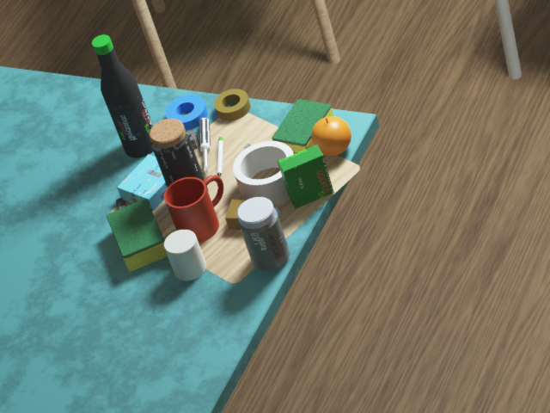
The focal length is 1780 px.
The box near (x=306, y=176) is approximately 7 cm in width.
The actual distance between the box near (x=306, y=176) and the roll of tape near (x=233, y=110) is close to 27 cm.
To fit around the roll of tape near (x=233, y=110), the fingers should spread 6 cm.
